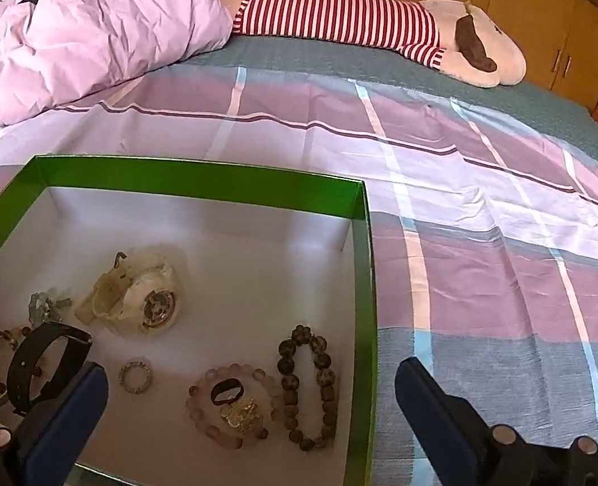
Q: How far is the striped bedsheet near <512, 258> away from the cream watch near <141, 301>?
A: 336 millimetres.
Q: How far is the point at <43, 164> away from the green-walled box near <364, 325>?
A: 283 millimetres.
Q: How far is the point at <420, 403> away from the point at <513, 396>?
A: 192 millimetres.
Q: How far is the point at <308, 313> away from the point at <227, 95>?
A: 382 millimetres.
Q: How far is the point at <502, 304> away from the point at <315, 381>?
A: 187 millimetres.
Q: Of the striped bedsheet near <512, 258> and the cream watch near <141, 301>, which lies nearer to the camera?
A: The cream watch.
